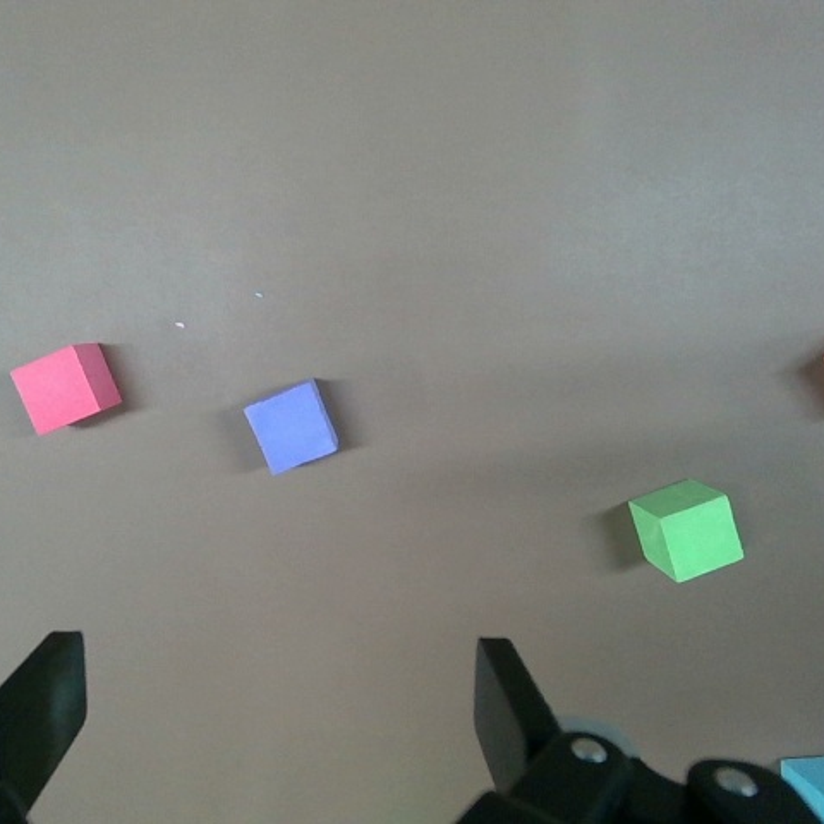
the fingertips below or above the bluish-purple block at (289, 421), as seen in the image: below
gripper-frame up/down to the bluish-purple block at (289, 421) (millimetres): 26 up
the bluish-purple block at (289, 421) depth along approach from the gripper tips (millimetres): 397
